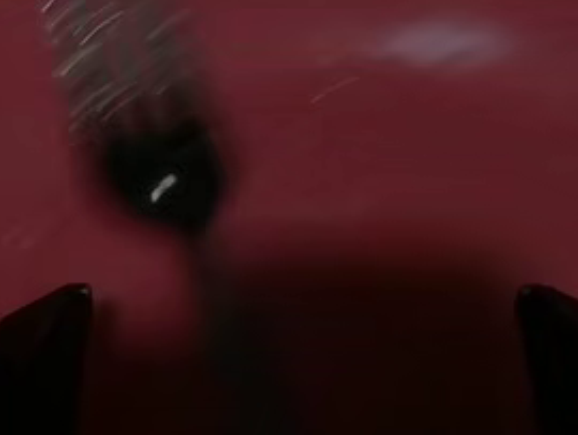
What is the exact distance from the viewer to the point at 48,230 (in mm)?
125

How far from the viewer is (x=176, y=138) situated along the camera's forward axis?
0.428ft

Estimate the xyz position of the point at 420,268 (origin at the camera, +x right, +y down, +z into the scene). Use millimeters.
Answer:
(19, 8, 124)

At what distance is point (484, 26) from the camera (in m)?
0.146

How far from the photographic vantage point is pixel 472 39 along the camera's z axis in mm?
145

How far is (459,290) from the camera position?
122mm

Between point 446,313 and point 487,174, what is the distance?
0.088 ft

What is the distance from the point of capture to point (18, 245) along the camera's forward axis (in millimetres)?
123

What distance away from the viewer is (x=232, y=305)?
0.386 ft

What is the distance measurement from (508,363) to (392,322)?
1.6 centimetres

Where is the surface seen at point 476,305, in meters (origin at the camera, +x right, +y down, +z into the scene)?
(0.026, 0.012, 0.120)

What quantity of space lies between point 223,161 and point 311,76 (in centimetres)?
2.3

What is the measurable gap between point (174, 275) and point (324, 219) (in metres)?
0.024

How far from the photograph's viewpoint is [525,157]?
0.137 m

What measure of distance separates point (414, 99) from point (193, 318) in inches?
2.07

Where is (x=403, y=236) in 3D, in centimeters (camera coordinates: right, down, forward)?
(1.7, 0.3, 12.7)

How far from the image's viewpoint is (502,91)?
0.466ft
